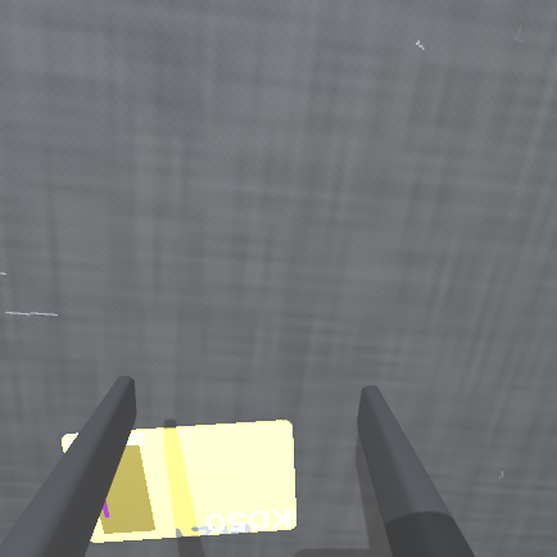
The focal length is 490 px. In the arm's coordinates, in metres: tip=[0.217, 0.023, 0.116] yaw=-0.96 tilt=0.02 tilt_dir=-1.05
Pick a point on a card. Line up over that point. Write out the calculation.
Card: pixel (200, 481)
Where the gripper would land: (249, 348)
Gap right in the picture ≈ -0.017 m
Gap up in the picture ≈ -0.059 m
Picture right, in the arm's axes = (cos(yaw), sin(yaw)) = (cos(-0.96), sin(-0.96)) = (0.574, -0.819)
Picture up, in the arm's axes = (-sin(yaw), cos(yaw)) = (0.819, 0.574)
Move = gap right × picture right + gap up × picture up = -0.017 × (0.574, -0.819) + (-0.059) × (0.819, 0.574) = (-0.058, -0.020) m
Goal = tip + move = (0.217, 0.023) + (-0.058, -0.020) = (0.159, 0.003) m
Distance to move = √((-0.058)² + (-0.020)²) = 0.061 m
Lined up already (within 0.02 m)? 0.061 ≥ 0.02, so no
